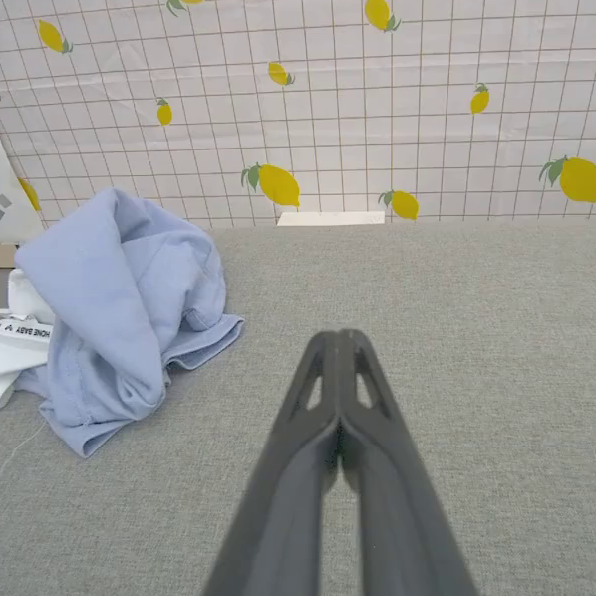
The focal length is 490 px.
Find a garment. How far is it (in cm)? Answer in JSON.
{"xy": [121, 298], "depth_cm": 28.9}
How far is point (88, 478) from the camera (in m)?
0.27
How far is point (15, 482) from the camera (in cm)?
27.2
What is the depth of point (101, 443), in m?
0.28
